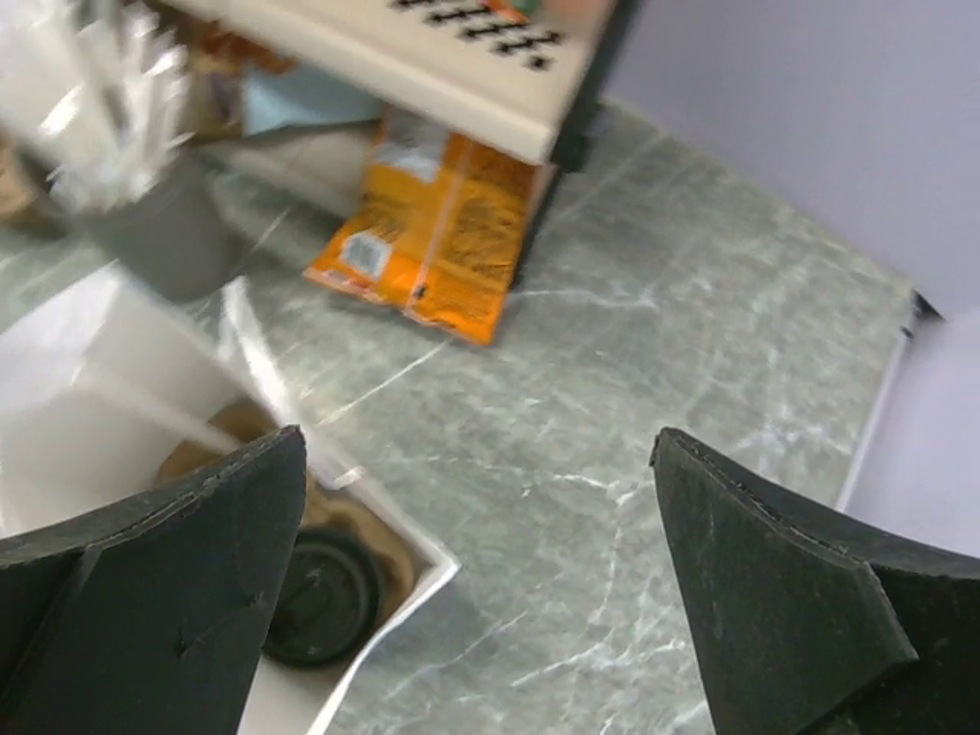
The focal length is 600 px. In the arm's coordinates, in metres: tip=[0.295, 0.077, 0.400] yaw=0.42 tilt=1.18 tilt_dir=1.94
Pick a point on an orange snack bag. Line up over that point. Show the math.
Orange snack bag: pixel (431, 244)
Where the gripper would land: (442, 520)
Offset right in the image: about -0.020 m
Offset up in the image: about 0.232 m
Image right, in the arm's axes = (cos(yaw), sin(yaw)) = (cos(0.42), sin(0.42)) = (0.913, 0.408)
Image up, in the arm's axes = (-sin(yaw), cos(yaw)) = (-0.408, 0.913)
Move = offset right * image right + offset up * image up = -0.020 * (0.913, 0.408) + 0.232 * (-0.408, 0.913) = (-0.113, 0.204) m
Target = tip + move = (0.295, 0.077) + (-0.113, 0.204) = (0.182, 0.281) m
Length of the move = sqrt((-0.113)^2 + 0.204^2) = 0.233 m
Lined up to begin with (within 0.02 m)? 0.233 >= 0.02, so no
